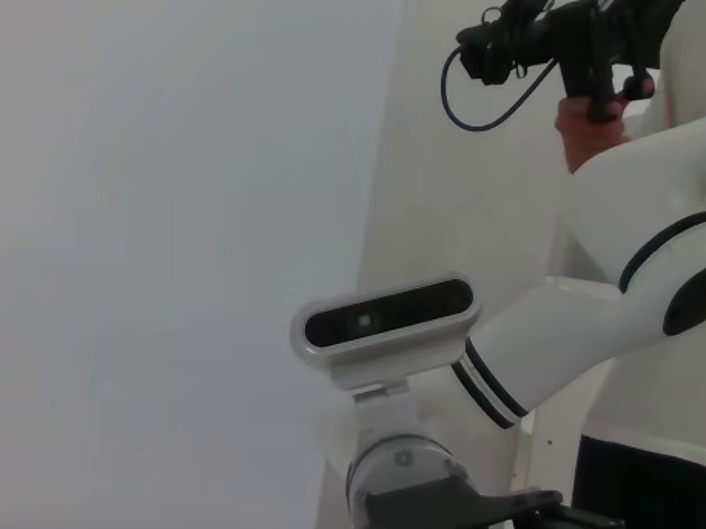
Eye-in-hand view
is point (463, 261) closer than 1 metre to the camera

Nope.

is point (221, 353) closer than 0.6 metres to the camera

Nope.

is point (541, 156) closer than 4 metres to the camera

Yep.

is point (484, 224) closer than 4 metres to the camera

Yep.

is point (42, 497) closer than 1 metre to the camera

Yep.

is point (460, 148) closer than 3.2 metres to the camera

Yep.

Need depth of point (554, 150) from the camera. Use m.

1.83 metres.

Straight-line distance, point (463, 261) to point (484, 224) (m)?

0.08 metres.

